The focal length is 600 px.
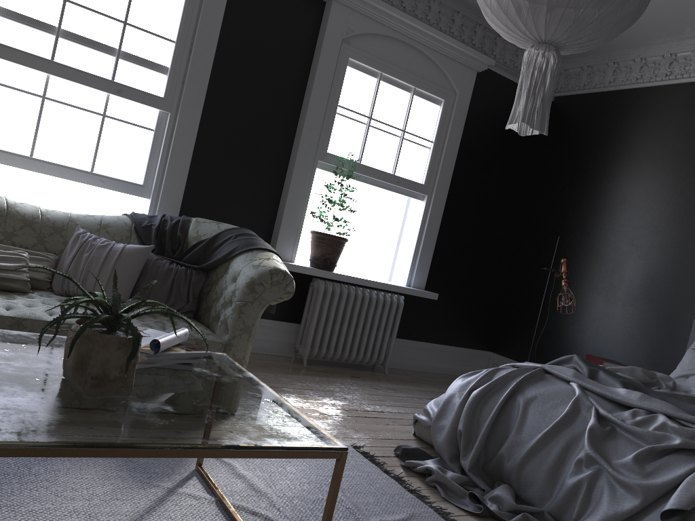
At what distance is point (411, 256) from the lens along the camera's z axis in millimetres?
6418

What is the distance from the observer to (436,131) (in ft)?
20.7

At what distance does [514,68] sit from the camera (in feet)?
22.4

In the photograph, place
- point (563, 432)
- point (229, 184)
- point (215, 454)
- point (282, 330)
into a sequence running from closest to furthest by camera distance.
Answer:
point (215, 454) → point (563, 432) → point (229, 184) → point (282, 330)

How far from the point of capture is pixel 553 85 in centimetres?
264

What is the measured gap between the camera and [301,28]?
5.46 metres

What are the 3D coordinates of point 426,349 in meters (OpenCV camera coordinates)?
(0.90, 0.88, 6.83)

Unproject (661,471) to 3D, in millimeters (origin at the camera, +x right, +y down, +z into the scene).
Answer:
(1456, 922, 2792)

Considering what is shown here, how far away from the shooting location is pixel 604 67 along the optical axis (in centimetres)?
668

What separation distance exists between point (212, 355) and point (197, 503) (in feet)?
2.01

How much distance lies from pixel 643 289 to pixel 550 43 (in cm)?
405

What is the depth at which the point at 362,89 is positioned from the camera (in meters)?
5.79

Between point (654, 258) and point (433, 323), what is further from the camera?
point (433, 323)

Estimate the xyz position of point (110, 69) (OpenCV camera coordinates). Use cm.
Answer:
(-181, -156, 461)

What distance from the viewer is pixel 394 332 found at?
240 inches

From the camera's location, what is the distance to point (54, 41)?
4385 millimetres

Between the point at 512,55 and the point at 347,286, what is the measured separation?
10.9 ft

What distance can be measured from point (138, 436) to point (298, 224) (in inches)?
162

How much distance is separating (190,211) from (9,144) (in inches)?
56.2

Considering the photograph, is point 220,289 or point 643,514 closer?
point 643,514

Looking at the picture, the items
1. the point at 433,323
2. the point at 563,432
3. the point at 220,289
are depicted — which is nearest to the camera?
the point at 563,432

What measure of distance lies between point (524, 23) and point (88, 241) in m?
2.96

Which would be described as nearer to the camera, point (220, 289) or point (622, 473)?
point (622, 473)
